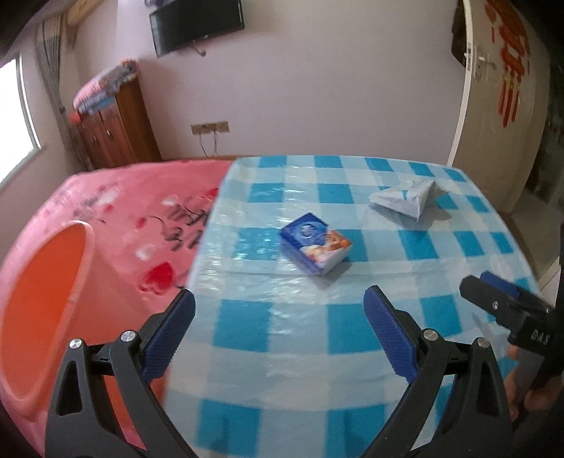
Question: Find the crumpled pale packet. Give the pixel, then the depth in meters. Not visible? Then just say "missing".
Answer: (405, 202), 0.273 metres

Question: Which lies at the greater depth: point (207, 154) or point (188, 218)? Answer in a sentence.
Answer: Comparing how far point (207, 154) and point (188, 218) are from the camera, the farther is point (207, 154).

Question: Compute the depth of the cabinet at (113, 130) in camera coordinates. Answer in a sentence. Not visible? Then just say "missing".
Answer: The cabinet at (113, 130) has a depth from the camera of 1.342 metres.

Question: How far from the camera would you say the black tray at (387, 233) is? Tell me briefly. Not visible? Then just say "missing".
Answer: missing

Question: Which of the small blue carton at (314, 247) or point (195, 380) is the shorter distance from the camera? Answer in a sentence. Not visible? Then just say "missing".
Answer: Between the small blue carton at (314, 247) and point (195, 380), the lens is nearest to point (195, 380).

